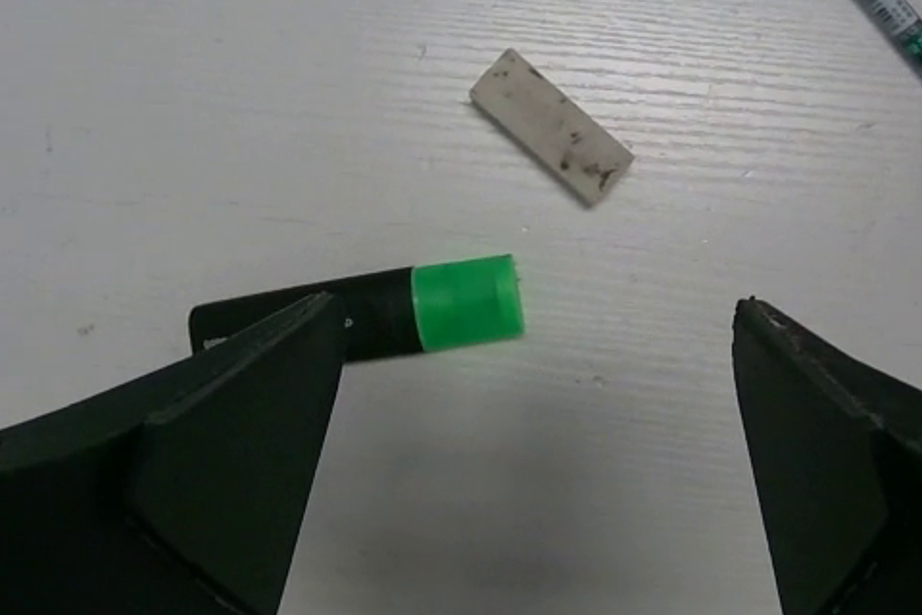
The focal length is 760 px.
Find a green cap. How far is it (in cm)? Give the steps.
Position in the image: (467, 300)
Endpoints: (416, 310), (520, 294)
Size in the image = sqrt((520 - 416)^2 + (310 - 294)^2) = 105 px
True size: about 3.3 cm
Depth = focal length * true size / size in the image = 760 * 3.3 / 105 = 23.9 cm
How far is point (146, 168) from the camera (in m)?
0.248
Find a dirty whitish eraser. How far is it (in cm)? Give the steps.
Position in the image: (513, 97)
Endpoints: (488, 72), (614, 182)
Size in the image = sqrt((614 - 488)^2 + (182 - 72)^2) = 167 px
True size: about 5.3 cm
Depth = focal length * true size / size in the image = 760 * 5.3 / 167 = 24.1 cm
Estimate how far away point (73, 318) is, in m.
0.248
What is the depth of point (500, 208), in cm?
25.1
